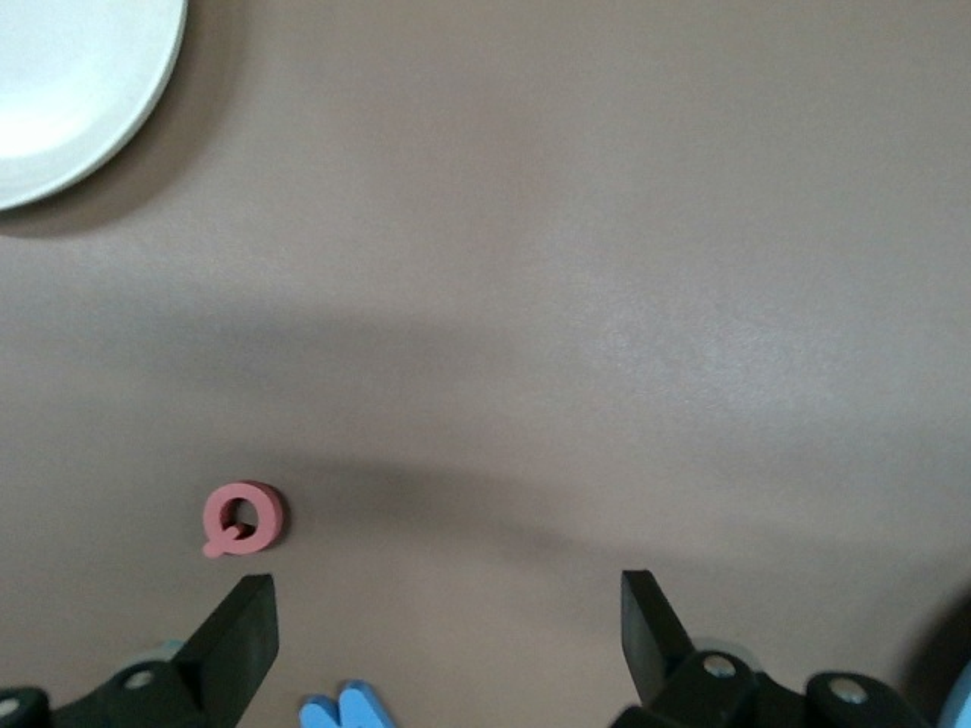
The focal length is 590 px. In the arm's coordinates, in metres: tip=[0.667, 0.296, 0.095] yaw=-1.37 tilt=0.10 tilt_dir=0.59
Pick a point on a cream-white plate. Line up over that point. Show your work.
Cream-white plate: at (62, 75)
Where the gripper would land: (470, 495)
Error right in the picture ≈ -0.176 m
Error up in the picture ≈ 0.187 m
Picture right, in the arm's axes = (cos(yaw), sin(yaw)) = (cos(-1.37), sin(-1.37)) = (0.199, -0.980)
Picture up, in the arm's axes = (-sin(yaw), cos(yaw)) = (0.980, 0.199)
Move = error right × picture right + error up × picture up = -0.176 × (0.199, -0.980) + 0.187 × (0.980, 0.199) = (0.148, 0.210) m
New position = tip + move = (0.667, 0.296) + (0.148, 0.210) = (0.815, 0.506) m
Length of the move = √(0.148² + 0.210²) = 0.257 m
Lined up before the move (within 0.02 m)? 0.257 ≥ 0.02, so no
